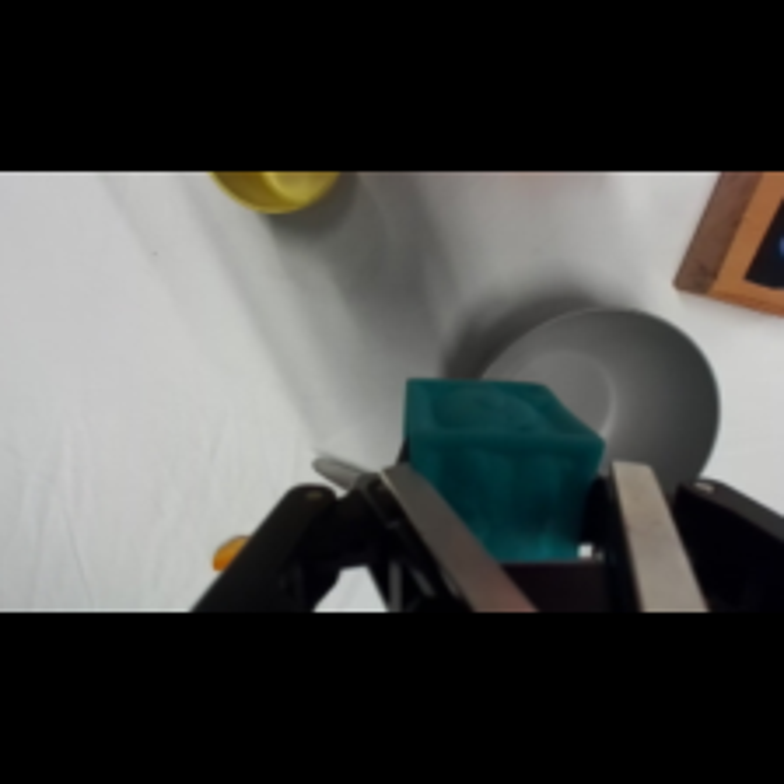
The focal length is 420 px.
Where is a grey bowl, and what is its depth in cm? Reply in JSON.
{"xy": [635, 379], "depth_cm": 32.4}
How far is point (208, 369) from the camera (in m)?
0.34
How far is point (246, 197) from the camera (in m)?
0.24
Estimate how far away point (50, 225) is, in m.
0.30
